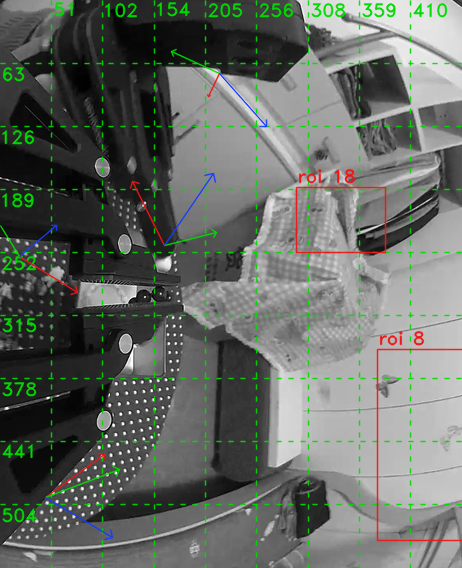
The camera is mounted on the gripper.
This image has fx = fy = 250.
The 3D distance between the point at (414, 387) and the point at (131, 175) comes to 140.2 cm.
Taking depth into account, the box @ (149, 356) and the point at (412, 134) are 123.8 cm apart.
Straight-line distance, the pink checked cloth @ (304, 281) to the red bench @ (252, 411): 74.3 cm.
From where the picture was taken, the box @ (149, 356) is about 21.4 cm away.
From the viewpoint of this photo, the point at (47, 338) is 19.0 cm away.
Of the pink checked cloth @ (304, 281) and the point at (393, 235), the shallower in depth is the pink checked cloth @ (304, 281).
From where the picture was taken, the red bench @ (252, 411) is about 108.0 cm away.
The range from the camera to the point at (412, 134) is 70.4 cm.
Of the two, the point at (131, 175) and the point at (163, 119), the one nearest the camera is the point at (131, 175).
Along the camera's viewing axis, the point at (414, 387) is 91.5 cm out.
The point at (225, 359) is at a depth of 129.6 cm.
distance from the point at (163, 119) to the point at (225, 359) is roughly 127.7 cm
